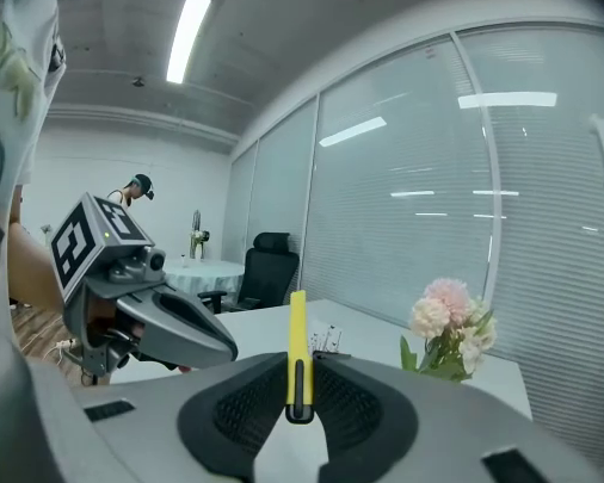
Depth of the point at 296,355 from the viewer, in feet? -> 0.3 feet
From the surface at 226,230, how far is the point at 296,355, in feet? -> 10.5 feet
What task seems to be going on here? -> Handling a yellow and black object with grippers
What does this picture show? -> It shows a gripper holding a yellow and black object over a white table in an office-like room, with another gripper and some flowers nearby.
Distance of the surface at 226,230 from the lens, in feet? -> 9.9 feet
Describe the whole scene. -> A gripper holds a yellow and black object upright above a white table, with a bunch of pink and cream flowers to the right and a second gripper carrying a black and white marker cube to the left. Behind the table are a black office chair, a round table with a pale cloth, and a person in a dark cap. Glass partitions with blinds run along the right side of the room, and a bright strip light hangs from the ceiling.
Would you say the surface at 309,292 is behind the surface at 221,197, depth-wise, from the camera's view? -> nope
